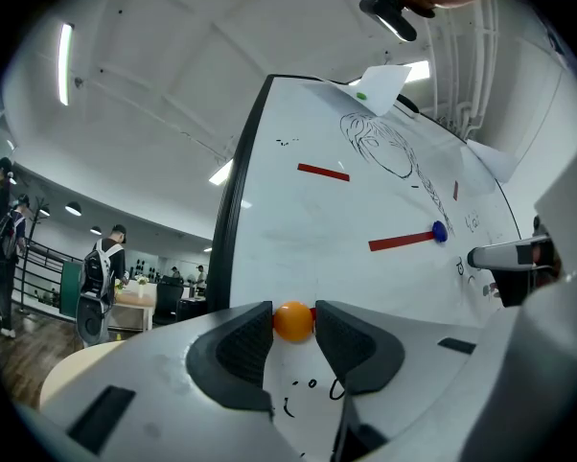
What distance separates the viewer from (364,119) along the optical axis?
0.229 meters

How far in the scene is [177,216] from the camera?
2725 mm

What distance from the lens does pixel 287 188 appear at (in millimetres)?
149

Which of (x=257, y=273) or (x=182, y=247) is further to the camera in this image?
(x=182, y=247)

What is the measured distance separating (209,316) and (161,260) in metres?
4.222

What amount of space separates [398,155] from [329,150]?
133 mm

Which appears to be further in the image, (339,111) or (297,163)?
(339,111)

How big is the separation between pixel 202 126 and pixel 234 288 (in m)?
3.088

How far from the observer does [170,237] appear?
308.5 cm

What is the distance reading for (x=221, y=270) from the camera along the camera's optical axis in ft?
0.372

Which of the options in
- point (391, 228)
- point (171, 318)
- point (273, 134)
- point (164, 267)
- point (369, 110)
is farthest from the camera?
point (164, 267)

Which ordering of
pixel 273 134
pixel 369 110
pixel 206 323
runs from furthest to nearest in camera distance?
pixel 369 110 → pixel 273 134 → pixel 206 323

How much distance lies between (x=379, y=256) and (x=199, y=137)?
127.58 inches

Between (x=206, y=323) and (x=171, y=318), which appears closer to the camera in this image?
(x=206, y=323)

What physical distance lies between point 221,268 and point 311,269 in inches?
2.97

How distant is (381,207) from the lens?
149 millimetres

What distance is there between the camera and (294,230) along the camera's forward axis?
13.2 centimetres

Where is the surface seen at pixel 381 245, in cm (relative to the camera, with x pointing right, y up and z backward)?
(9.5, -1.5, -13.1)

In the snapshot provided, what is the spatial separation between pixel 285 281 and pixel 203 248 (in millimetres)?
3807

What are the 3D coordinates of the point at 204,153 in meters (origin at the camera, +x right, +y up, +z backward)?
(-1.579, 1.445, -2.323)

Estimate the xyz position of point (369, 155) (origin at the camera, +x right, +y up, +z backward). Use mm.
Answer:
(119, 112, -182)

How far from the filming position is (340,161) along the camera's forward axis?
17.1 centimetres

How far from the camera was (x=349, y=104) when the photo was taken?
9.90 inches
